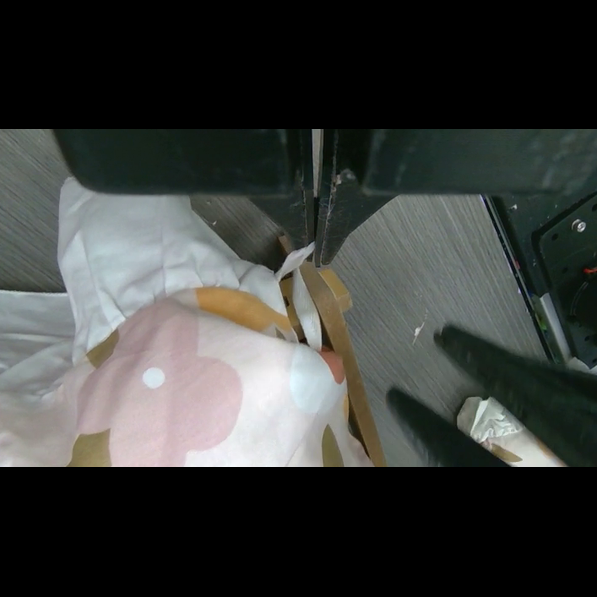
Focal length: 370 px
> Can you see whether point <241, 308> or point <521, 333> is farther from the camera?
Point <521, 333>.
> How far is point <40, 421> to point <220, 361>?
0.074 m.
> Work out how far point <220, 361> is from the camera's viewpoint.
0.123 m.
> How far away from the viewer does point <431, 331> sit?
0.331 m.
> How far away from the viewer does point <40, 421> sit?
0.136 m.
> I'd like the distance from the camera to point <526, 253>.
0.315 m.
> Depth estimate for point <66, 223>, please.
0.161 m.
